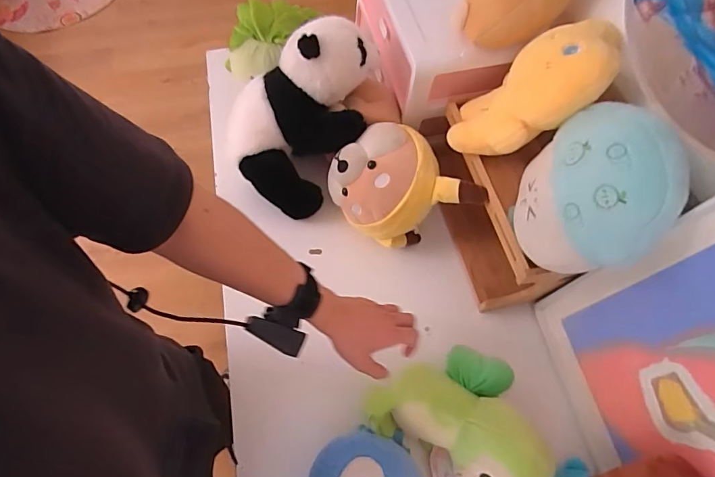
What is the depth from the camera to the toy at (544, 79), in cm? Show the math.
Edges: (450, 147), (618, 30)
Actual size parallel to the image plane ≈ 28.7 cm
Apparent size = √((618 - 450)² + (147 - 30)²) = 205 px
Focal length ≈ 440 px
Depth = focal length × actual size / apparent size = 440 × 28.7 / 205 = 61.6 cm
